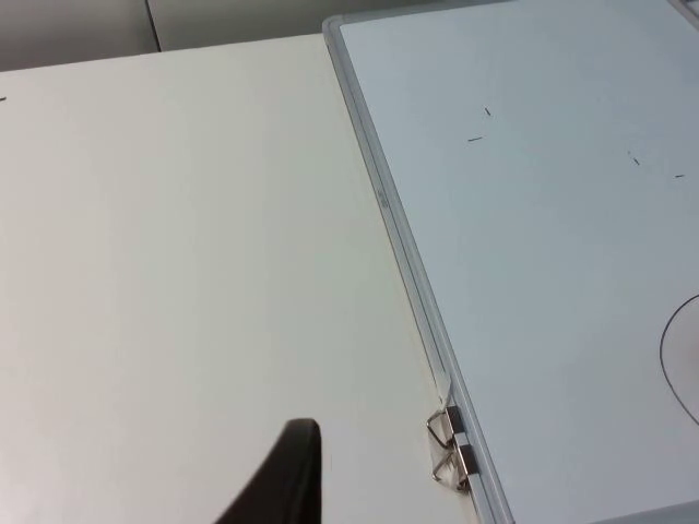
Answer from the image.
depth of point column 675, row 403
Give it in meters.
0.422

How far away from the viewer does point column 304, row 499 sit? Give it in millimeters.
85

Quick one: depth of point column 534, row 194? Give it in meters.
0.547

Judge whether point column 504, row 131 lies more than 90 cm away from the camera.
nope

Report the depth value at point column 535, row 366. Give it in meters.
0.442

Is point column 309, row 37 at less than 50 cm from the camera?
nope

